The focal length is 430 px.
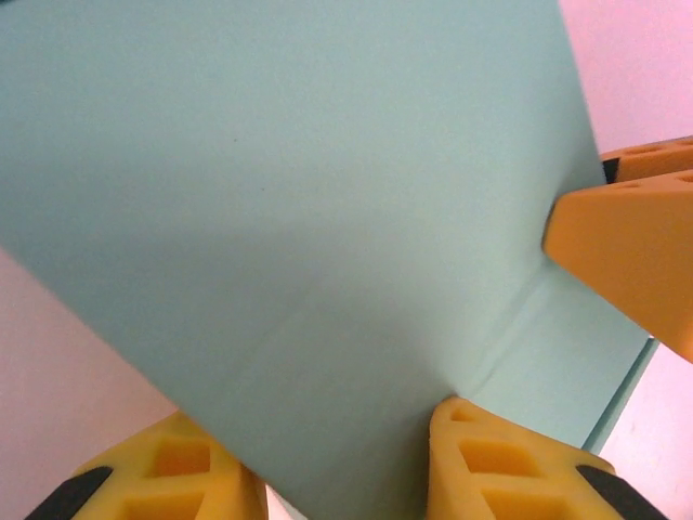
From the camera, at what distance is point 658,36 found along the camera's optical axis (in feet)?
0.61

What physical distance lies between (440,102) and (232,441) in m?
0.07

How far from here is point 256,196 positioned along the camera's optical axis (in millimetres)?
60

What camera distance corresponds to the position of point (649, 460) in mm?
239

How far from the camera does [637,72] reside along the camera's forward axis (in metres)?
0.18

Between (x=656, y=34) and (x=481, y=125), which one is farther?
(x=656, y=34)

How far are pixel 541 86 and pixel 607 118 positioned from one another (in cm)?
11.0

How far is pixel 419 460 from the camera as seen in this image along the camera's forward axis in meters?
0.07

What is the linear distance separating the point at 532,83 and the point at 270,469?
8.8cm

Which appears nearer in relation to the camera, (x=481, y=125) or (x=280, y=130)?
(x=280, y=130)

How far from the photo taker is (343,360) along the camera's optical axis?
72mm

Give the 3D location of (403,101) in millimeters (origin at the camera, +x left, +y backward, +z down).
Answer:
(-10, -72, -27)

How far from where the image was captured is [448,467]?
0.208ft

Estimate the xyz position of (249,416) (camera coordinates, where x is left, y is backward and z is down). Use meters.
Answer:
(0.014, -0.064, 0.024)

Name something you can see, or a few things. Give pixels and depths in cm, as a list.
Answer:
- box (303, 194): 6.4 cm

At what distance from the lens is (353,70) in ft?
0.21

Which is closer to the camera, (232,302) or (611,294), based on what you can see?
(232,302)

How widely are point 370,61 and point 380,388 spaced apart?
56 mm
